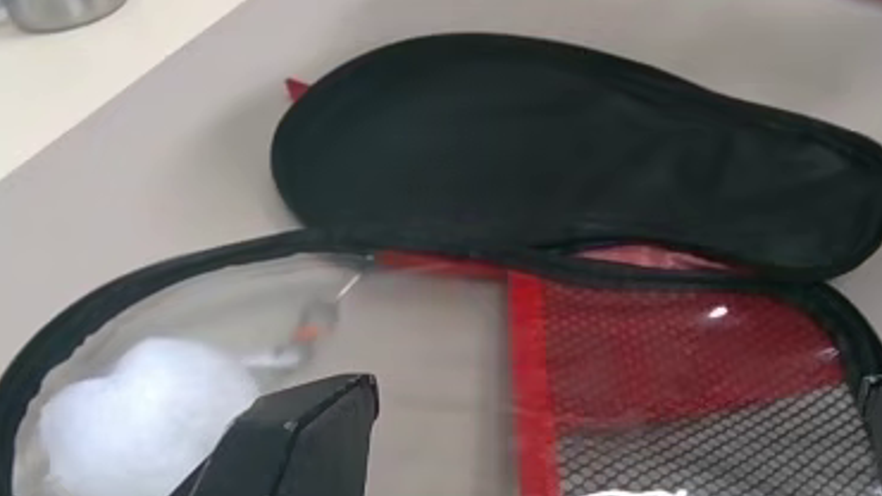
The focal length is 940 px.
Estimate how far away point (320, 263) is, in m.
0.360
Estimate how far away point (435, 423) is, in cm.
29.8
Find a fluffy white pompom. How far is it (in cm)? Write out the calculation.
Position in the image: (125, 435)
Edge pixels: (62, 494), (210, 345)
Size in the image = sqrt((210 - 62)^2 + (494 - 345)^2) = 210 px
Real size: about 5.8 cm
Depth = focal length * real size / size in the image = 940 * 5.8 / 210 = 26.0 cm
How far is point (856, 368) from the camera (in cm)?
29.1
